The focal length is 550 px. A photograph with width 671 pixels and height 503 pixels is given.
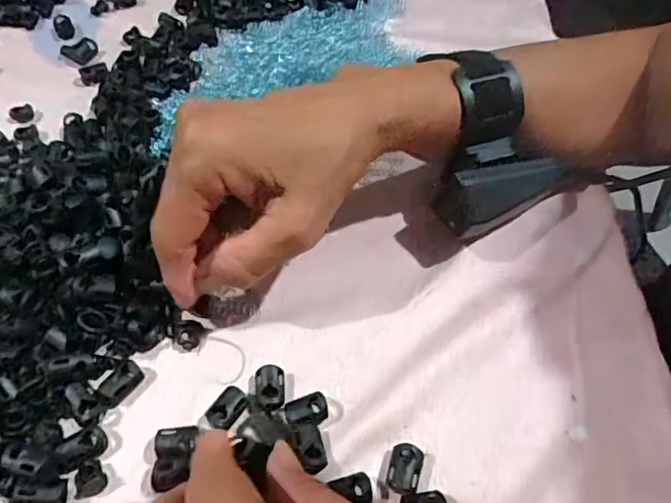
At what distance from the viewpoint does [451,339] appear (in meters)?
0.283

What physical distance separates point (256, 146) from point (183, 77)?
0.600 feet

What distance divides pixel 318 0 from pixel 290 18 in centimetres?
3.6

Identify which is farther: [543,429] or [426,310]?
[426,310]

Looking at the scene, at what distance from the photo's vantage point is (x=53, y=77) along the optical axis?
404 millimetres

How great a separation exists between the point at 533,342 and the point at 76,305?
0.231 metres

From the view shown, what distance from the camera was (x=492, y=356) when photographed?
0.910 feet

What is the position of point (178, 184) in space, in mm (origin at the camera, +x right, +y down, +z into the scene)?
(-67, -28, 235)

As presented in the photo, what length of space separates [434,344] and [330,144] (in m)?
0.115

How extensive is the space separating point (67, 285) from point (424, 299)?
7.24 inches

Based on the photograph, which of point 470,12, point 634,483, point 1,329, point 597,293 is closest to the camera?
point 634,483

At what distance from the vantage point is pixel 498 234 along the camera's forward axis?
325 mm

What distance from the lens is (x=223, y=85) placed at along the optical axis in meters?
0.380

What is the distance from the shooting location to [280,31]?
0.410 meters

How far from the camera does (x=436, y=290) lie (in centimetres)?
30.3

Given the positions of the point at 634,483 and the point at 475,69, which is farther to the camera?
the point at 475,69

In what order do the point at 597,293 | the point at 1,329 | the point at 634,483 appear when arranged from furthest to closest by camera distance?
the point at 597,293 → the point at 1,329 → the point at 634,483

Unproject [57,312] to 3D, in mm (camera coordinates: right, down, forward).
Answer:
(-137, 30, 271)

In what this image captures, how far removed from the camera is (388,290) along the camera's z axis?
0.305 m

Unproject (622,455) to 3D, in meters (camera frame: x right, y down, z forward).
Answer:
(0.132, 0.094, 0.252)

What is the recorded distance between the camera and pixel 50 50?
0.421 m

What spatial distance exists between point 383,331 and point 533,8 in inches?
13.21

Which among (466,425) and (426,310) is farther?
(426,310)
